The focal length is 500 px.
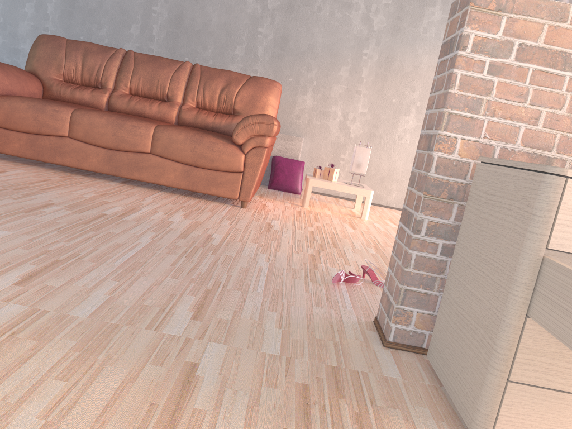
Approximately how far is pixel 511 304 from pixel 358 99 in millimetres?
4151

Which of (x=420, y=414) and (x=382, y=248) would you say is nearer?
(x=420, y=414)

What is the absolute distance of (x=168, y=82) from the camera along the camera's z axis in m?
3.94

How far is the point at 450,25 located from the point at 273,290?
1058 millimetres

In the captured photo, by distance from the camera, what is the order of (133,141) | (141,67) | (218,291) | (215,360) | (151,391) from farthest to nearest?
(141,67) > (133,141) > (218,291) > (215,360) > (151,391)

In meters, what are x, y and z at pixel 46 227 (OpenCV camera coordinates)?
(-0.98, 0.05, 2.03)

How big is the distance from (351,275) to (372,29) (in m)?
3.48

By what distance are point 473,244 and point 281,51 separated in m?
4.03

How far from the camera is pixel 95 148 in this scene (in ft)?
10.9

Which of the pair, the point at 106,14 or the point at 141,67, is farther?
the point at 106,14

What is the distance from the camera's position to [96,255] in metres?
1.81

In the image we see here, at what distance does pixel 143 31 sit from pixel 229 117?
1706 mm

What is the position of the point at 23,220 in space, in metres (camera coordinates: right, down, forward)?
(-1.09, 0.03, 2.06)

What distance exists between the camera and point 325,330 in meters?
1.54

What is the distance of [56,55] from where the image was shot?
3.93 m

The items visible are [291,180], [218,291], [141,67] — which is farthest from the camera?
[291,180]

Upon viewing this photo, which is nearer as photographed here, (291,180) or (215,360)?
(215,360)

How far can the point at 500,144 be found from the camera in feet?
4.59

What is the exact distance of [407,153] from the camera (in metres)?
5.02

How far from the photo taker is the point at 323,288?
1.96 meters

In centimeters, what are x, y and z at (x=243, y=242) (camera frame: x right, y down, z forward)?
(-21, 14, 245)

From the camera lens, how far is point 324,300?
1.82 meters

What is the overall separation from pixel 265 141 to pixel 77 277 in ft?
6.36
